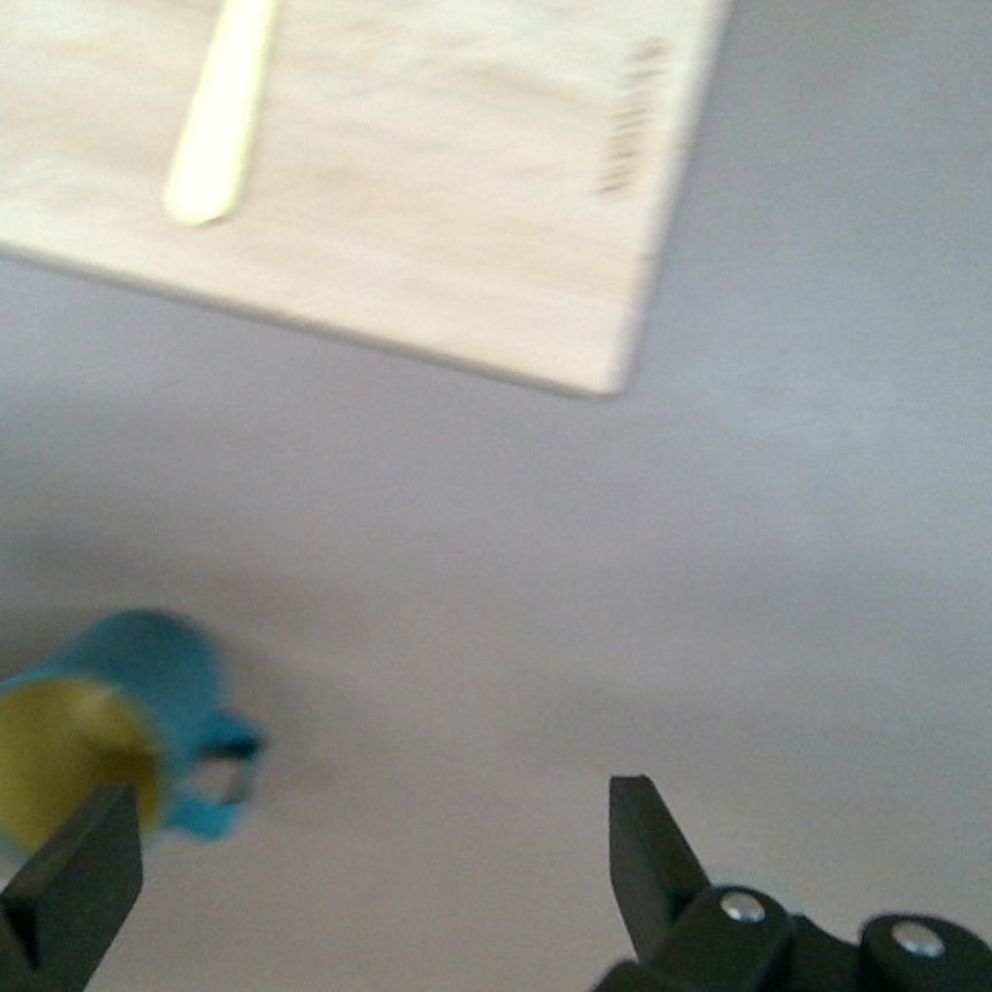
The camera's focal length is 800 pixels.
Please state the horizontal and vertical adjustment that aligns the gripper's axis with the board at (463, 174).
28 millimeters to the right and 180 millimeters up, roughly.
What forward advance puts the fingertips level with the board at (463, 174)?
Roughly 212 millimeters ahead of the tips.
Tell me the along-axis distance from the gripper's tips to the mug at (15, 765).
Looks like 165 millimeters.
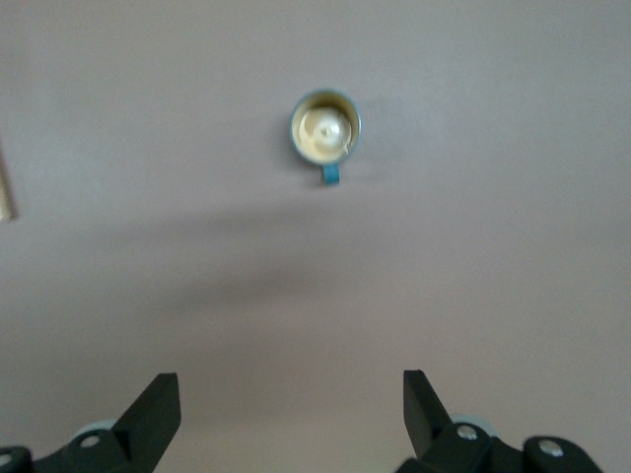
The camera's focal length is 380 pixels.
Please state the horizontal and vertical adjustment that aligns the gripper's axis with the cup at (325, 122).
25 millimeters to the right and 174 millimeters up, roughly.
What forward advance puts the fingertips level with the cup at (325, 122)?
Roughly 373 millimeters ahead of the tips.
